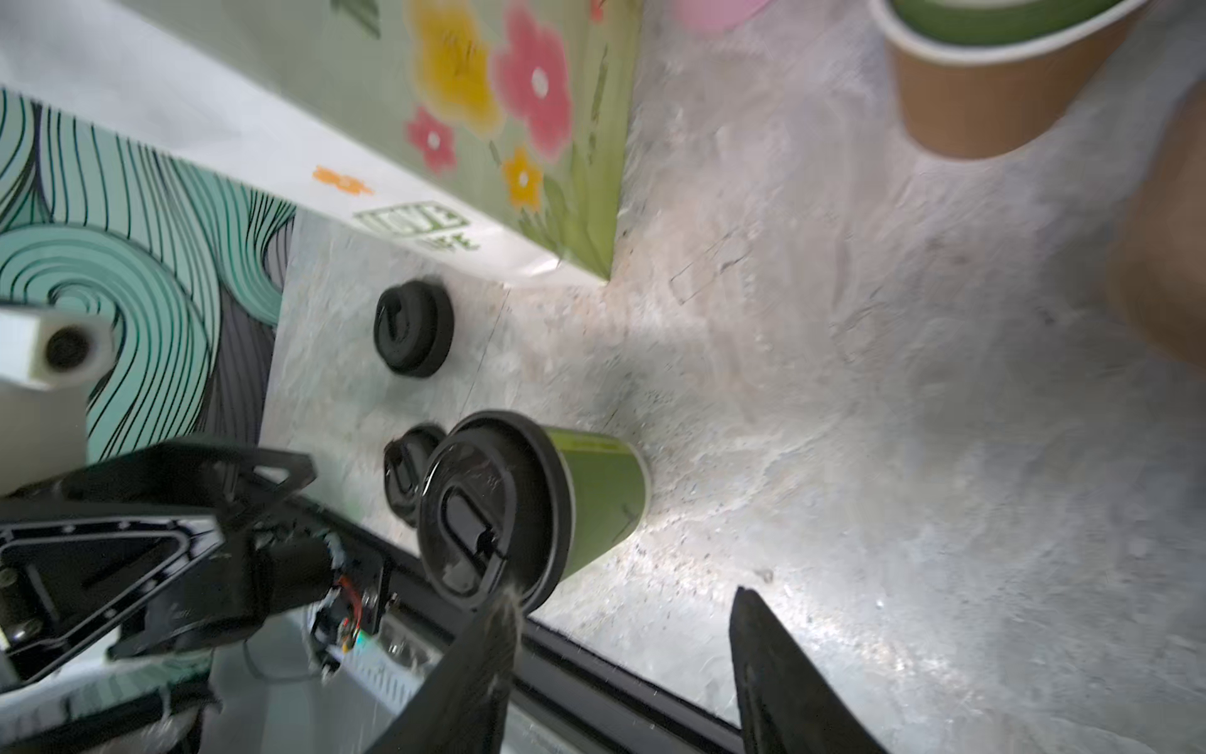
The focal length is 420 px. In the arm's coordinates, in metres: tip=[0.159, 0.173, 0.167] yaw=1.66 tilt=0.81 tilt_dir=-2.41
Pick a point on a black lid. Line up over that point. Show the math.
Black lid: pixel (496, 509)
Going straight down, the gripper lands at: (615, 614)
Gap right in the picture ≈ -0.084 m
Gap up in the picture ≈ 0.010 m
Picture right, in the arm's axes = (cos(yaw), sin(yaw)) = (cos(1.66), sin(1.66)) = (-0.089, 0.996)
Picture up, in the arm's axes = (-sin(yaw), cos(yaw)) = (-0.996, -0.089)
Move = gap right · picture right + gap up · picture up = -0.084 · (-0.089, 0.996) + 0.010 · (-0.996, -0.089) = (-0.002, -0.085) m
Target = tip + move = (0.159, 0.173) + (-0.002, -0.085) = (0.157, 0.088) m
Distance to move = √((-0.002)² + (-0.085)²) = 0.085 m
Lined up already (within 0.02 m)? 0.085 ≥ 0.02, so no
